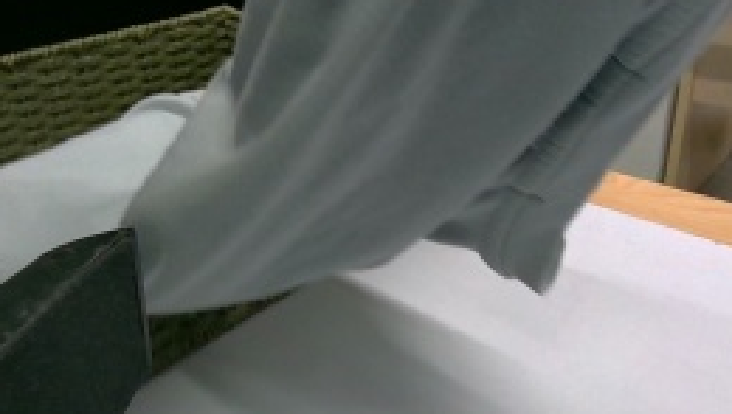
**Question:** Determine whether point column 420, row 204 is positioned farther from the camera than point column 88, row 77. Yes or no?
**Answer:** no

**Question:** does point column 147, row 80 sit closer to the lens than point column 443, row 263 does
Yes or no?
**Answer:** no

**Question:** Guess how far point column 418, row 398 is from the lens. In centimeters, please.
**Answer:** approx. 28.9 centimetres

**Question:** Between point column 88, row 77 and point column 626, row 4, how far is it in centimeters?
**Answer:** approx. 46.6 centimetres

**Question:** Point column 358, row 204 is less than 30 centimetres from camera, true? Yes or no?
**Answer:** yes

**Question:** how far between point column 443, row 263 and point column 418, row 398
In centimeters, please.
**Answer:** approx. 11.5 centimetres

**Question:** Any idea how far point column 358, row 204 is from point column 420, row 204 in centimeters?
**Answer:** approx. 1.8 centimetres

